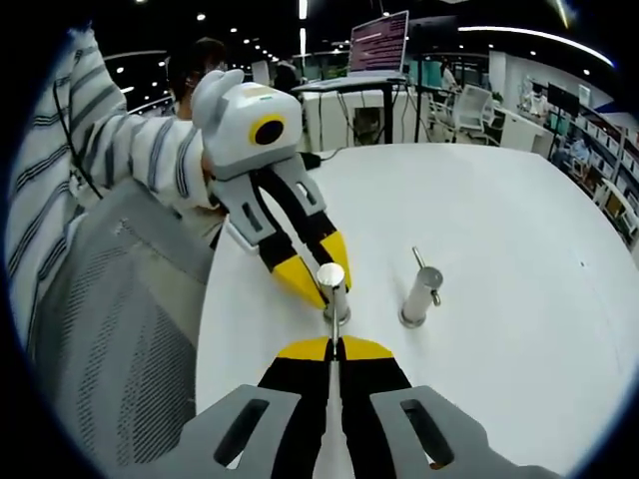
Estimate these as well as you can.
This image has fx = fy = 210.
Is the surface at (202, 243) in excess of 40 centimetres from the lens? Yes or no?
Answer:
no
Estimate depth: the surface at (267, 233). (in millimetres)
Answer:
The camera is 152 millimetres from the surface at (267, 233).
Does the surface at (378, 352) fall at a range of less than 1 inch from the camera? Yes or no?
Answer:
no
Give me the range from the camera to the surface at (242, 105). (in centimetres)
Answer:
I'd estimate 10.4 centimetres.
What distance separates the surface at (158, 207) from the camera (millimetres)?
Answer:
203 millimetres from the camera.
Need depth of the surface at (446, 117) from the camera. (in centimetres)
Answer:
173.9 centimetres.
